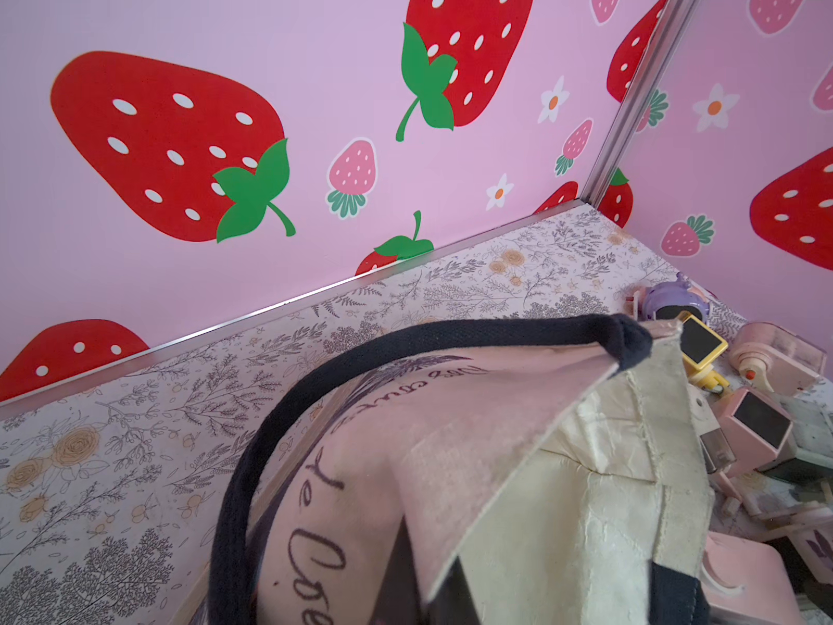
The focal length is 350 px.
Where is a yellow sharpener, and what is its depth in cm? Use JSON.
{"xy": [702, 346], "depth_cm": 40.5}
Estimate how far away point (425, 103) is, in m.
0.428
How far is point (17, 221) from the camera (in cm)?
30.0
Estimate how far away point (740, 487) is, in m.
0.385
